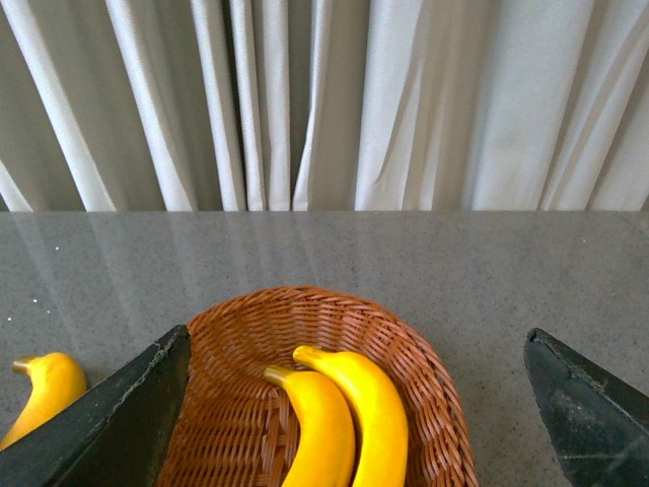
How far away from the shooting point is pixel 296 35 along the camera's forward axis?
0.507 meters

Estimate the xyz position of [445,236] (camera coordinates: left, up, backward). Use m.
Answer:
(-0.171, 0.016, -0.571)

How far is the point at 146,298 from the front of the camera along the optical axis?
0.475m

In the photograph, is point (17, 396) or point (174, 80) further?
point (174, 80)

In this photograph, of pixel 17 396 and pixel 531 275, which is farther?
pixel 531 275

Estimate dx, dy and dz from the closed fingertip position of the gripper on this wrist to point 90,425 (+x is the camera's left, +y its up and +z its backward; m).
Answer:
(0.046, -0.006, 0.035)

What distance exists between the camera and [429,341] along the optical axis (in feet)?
1.336

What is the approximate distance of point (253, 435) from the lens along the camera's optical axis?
31.4 centimetres

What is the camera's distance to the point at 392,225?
0.603 m

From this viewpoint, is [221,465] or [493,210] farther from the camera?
[493,210]

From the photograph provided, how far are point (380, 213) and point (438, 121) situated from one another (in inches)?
6.35

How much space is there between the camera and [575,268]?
0.501 m

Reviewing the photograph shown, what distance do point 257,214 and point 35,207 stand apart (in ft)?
1.216

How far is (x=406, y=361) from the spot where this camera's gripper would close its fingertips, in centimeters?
23.9

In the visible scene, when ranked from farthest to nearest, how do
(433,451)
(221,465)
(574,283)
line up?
1. (574,283)
2. (221,465)
3. (433,451)

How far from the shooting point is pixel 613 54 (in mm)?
472

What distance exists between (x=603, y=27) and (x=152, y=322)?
24.18 inches

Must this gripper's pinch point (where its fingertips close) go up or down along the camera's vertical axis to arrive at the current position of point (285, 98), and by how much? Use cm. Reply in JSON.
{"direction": "up", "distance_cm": 22.2}

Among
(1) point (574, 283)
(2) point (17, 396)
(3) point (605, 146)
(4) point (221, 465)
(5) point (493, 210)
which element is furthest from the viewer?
(5) point (493, 210)

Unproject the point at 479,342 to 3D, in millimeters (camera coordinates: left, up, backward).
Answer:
(-155, -94, -404)

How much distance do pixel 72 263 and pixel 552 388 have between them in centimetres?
59.4

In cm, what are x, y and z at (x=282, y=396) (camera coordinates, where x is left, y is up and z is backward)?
(3.6, -12.5, -34.2)

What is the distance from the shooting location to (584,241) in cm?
55.1

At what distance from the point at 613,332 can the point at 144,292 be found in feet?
1.700

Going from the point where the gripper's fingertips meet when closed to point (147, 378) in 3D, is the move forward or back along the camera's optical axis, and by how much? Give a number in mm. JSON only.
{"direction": "back", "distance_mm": 23}

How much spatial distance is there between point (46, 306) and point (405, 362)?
0.413m

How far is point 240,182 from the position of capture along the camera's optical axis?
0.633 metres
